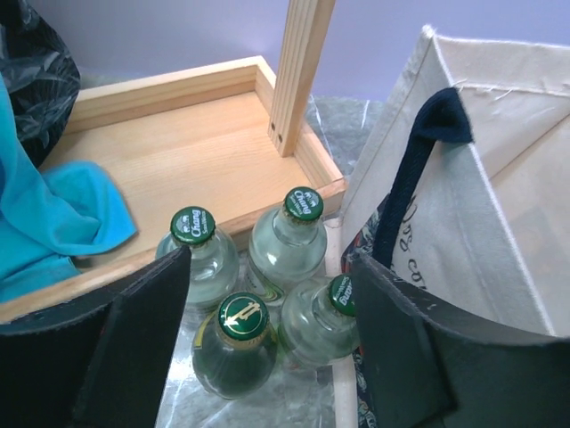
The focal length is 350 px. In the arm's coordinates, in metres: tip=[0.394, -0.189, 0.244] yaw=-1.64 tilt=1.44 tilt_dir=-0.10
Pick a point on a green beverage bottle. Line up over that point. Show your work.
Green beverage bottle: pixel (317, 327)
Going straight down, the gripper lands at: (257, 289)
Error right in the image ≈ 0.048 m
Error up in the image ≈ -0.004 m
Image right, in the arm's axes = (cos(yaw), sin(yaw)) = (cos(-1.64), sin(-1.64)) = (-0.069, -0.998)
Image up, in the arm's axes = (-sin(yaw), cos(yaw)) = (0.998, -0.069)
Move = error right × image right + error up × image up = 0.048 × (-0.069, -0.998) + (-0.004) × (0.998, -0.069) = (-0.007, -0.048) m
Goal = tip + move = (0.394, -0.189) + (-0.007, -0.048) = (0.387, -0.237) m
Distance to move = √((-0.007)² + (-0.048)²) = 0.049 m
Lined up already (within 0.02 m)? 0.049 ≥ 0.02, so no
